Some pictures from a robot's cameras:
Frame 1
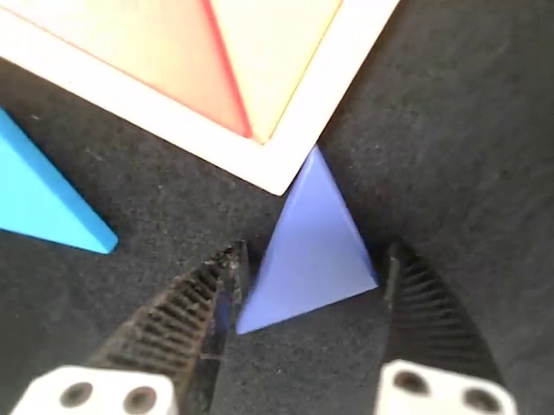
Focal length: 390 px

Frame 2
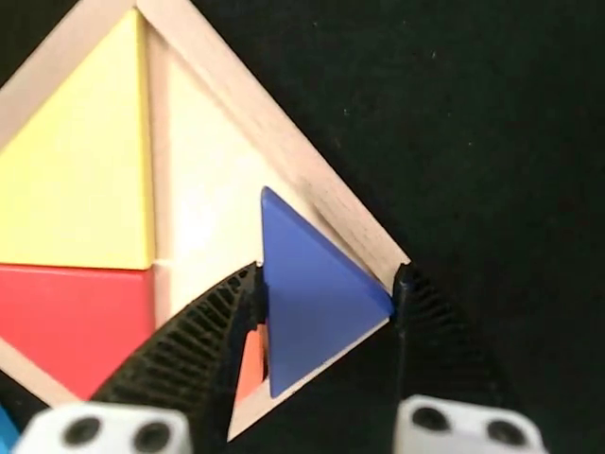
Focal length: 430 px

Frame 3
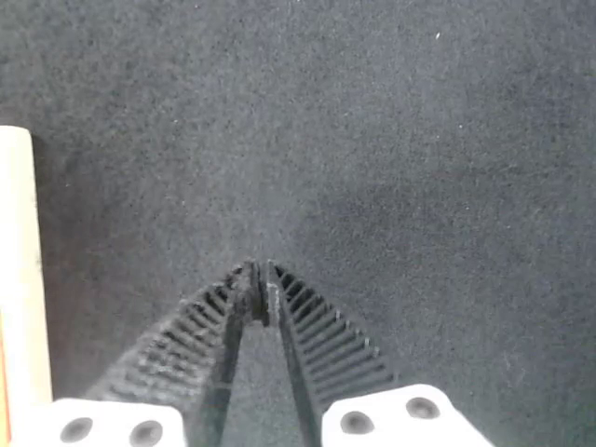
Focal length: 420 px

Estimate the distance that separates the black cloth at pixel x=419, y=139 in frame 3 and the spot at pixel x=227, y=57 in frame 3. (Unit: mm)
About 70 mm.
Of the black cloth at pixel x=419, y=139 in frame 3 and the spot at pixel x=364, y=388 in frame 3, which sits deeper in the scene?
The black cloth at pixel x=419, y=139 in frame 3.
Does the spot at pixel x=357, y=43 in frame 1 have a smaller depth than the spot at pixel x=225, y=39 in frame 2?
Yes.
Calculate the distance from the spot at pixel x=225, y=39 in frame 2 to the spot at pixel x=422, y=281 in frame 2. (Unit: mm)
About 85 mm.
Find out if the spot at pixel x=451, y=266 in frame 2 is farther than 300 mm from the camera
No.
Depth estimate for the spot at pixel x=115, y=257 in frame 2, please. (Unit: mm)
About 133 mm.
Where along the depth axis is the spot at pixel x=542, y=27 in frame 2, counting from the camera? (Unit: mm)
About 120 mm.
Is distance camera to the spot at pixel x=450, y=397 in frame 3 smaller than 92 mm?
No.
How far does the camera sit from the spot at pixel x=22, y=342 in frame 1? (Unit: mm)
About 140 mm.
